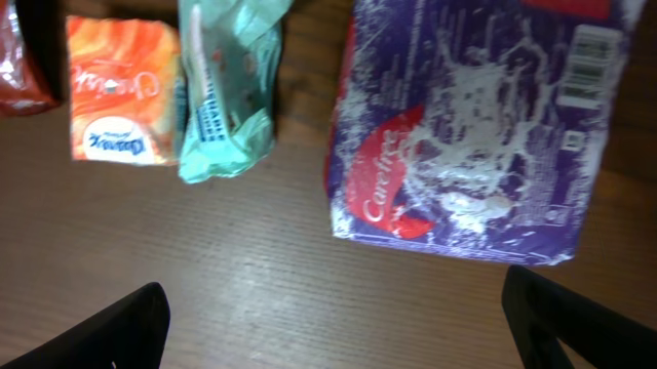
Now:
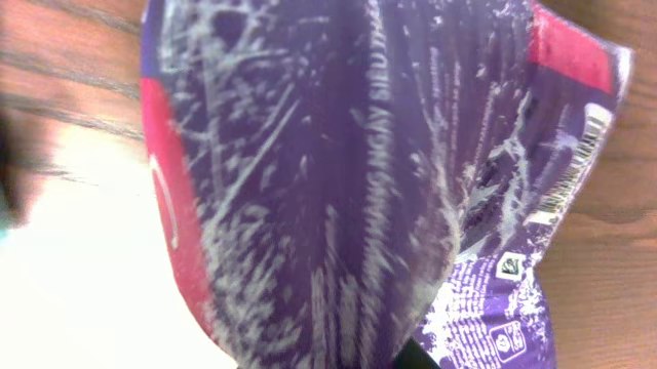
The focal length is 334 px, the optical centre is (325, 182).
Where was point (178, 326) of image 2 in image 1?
hidden
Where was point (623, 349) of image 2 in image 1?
out of view
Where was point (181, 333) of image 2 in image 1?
hidden
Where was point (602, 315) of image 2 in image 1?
out of view
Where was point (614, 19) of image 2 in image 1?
out of view
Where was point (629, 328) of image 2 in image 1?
out of view
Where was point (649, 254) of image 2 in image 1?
out of view
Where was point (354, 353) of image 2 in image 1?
on the gripper
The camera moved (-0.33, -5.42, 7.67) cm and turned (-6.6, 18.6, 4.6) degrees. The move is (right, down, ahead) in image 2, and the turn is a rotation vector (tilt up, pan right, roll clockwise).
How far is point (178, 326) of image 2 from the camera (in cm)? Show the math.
Match in image 1: hidden, so can't triangulate
Depth by eye: about 12.1 cm
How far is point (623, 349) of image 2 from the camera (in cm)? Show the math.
Match in image 1: out of view, so can't triangulate
Depth by eye: about 23.5 cm
